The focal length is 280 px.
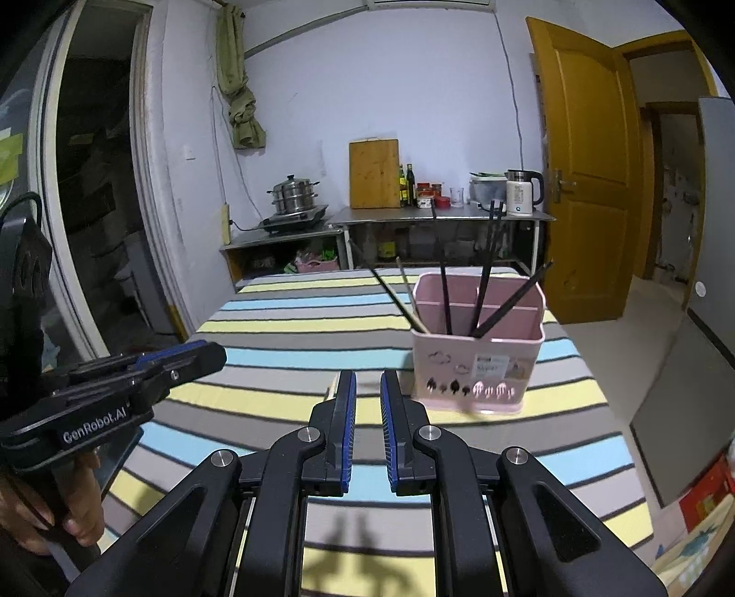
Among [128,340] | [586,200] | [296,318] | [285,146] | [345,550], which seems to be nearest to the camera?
[345,550]

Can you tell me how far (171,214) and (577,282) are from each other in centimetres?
231.3

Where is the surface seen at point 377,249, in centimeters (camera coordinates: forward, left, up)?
(170.2, -7.3, 36.4)

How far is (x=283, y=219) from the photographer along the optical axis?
4.620 feet

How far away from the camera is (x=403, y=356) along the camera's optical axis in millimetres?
428

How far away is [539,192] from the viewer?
1165mm

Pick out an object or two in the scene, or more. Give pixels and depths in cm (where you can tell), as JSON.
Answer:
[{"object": "cutting board", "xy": [375, 175], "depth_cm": 157.8}, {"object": "steamer pot", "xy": [294, 195], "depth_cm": 144.0}, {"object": "pink caddy", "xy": [478, 363], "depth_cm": 28.0}, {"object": "black chopsticks", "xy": [443, 275]}]

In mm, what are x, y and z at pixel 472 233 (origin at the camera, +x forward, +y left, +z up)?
(1616, -656, 464)

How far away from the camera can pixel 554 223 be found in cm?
125.1

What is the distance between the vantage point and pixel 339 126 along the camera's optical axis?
151.0 centimetres

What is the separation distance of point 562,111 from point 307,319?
64.42 inches

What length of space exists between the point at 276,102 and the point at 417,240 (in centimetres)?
133.4

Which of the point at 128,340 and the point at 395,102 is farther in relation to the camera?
the point at 128,340

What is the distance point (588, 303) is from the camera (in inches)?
56.84

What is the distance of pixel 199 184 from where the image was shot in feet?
4.03

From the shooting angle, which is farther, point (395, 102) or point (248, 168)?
point (248, 168)

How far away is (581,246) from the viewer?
128.4cm

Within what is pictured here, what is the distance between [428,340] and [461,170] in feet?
5.30
